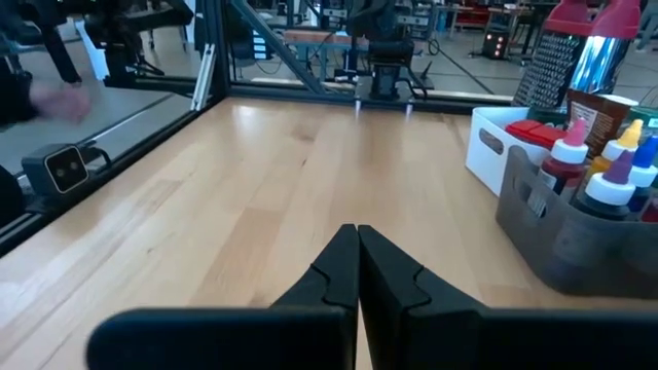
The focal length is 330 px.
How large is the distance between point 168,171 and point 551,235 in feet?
1.437

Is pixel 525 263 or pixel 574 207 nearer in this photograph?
pixel 574 207

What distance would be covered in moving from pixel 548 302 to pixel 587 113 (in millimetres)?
246

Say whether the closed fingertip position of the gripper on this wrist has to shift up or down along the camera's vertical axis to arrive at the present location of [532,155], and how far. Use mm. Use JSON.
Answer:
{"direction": "up", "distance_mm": 49}

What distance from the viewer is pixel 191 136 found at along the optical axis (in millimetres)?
550

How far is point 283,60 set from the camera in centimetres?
69.7

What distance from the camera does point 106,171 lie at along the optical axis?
430mm

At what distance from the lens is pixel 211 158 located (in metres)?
0.478

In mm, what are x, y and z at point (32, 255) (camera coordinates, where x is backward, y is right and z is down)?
(-300, -267, 65)

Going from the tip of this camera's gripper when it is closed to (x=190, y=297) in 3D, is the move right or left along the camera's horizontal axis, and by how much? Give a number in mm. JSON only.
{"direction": "left", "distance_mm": 120}

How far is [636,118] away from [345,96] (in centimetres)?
47.4

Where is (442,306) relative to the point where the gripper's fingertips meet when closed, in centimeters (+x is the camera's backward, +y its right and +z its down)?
(5.1, 1.0, 0.3)

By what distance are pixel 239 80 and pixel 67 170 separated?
0.467m

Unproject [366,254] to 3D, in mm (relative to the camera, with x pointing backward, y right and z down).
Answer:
(-85, 10, 18)

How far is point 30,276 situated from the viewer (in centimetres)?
27.8

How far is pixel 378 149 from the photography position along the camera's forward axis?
0.530 metres

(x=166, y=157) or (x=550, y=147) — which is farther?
(x=166, y=157)

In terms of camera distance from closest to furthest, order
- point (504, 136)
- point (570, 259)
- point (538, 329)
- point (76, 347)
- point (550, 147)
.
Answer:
point (538, 329)
point (76, 347)
point (570, 259)
point (550, 147)
point (504, 136)

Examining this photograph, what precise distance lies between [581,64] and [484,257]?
0.380 metres

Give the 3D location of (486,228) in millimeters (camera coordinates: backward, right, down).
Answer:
(-361, 174, 49)

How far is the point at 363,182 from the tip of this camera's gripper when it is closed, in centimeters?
33.3

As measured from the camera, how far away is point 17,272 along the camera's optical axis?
0.283 meters

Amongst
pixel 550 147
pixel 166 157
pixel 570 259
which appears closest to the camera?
pixel 570 259

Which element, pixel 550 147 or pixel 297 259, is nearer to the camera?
pixel 297 259

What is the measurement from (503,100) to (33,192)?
83.6 cm

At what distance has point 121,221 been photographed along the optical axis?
347 mm

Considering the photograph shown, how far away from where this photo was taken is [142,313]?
0.037 m
